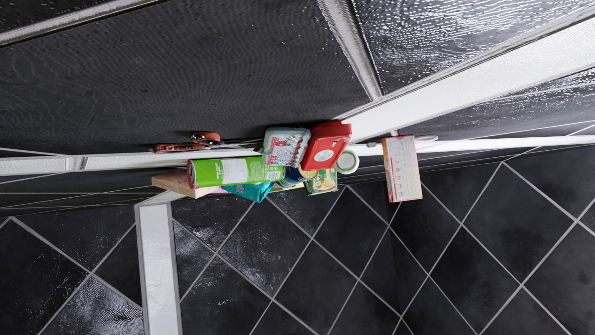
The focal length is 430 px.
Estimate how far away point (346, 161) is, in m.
1.182
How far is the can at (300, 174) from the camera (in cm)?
113.9
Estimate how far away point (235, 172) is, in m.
1.024
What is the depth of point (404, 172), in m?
1.015
